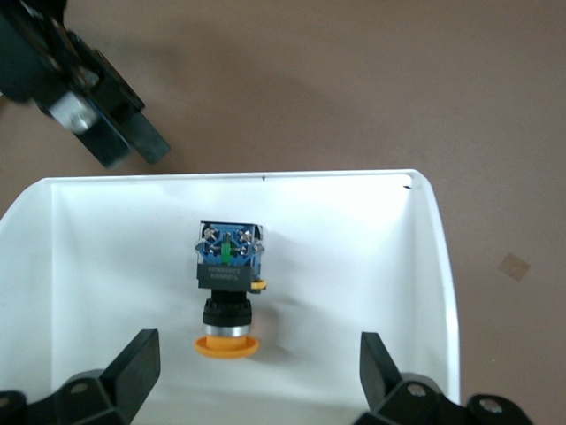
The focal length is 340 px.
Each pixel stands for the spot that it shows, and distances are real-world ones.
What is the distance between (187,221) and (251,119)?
24.1cm

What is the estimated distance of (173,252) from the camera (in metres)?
0.24

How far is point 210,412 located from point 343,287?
13.4 cm

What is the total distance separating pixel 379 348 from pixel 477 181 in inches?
13.93

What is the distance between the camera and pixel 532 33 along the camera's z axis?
1.313 feet

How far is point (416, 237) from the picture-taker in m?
0.21

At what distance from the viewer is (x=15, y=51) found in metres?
0.19

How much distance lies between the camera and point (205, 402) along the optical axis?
0.25m

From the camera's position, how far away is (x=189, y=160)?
0.45 meters

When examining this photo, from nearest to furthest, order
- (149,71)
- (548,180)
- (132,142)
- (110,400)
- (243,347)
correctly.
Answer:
1. (110,400)
2. (243,347)
3. (132,142)
4. (548,180)
5. (149,71)

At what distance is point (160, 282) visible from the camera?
24.3 centimetres

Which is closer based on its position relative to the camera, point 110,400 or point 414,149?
point 110,400

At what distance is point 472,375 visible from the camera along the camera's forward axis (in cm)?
41.6

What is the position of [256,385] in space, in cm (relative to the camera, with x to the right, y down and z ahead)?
(-2.1, 12.4, 24.5)

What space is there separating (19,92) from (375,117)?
1.155 ft

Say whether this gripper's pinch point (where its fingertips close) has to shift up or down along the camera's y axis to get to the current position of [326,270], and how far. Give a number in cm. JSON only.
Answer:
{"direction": "up", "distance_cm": 2.1}

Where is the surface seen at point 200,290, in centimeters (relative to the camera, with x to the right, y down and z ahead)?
(-6.0, 5.4, 24.0)

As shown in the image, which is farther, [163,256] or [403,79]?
[403,79]

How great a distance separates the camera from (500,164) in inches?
16.04

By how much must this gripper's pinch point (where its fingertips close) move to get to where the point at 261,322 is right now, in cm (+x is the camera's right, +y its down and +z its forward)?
(-0.6, 1.7, 7.8)

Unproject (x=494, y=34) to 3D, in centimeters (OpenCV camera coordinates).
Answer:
(25.0, -21.5, 40.5)

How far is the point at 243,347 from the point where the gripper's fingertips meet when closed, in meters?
0.05

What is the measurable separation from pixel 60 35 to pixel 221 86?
0.25m

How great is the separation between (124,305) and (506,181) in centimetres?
42.7

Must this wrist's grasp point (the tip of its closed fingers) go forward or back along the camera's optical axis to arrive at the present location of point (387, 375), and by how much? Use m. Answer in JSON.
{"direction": "back", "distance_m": 0.049}

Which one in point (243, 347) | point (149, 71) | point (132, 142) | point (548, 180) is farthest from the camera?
point (149, 71)
